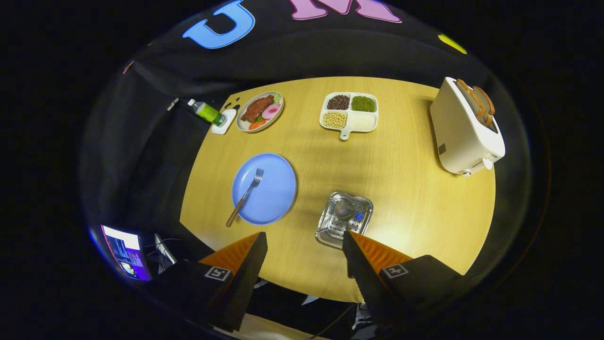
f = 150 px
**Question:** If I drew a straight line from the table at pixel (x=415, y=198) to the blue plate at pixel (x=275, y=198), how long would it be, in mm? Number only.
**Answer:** 332

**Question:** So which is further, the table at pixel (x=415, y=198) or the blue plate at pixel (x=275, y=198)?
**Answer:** blue plate

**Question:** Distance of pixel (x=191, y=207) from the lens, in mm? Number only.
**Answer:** 520

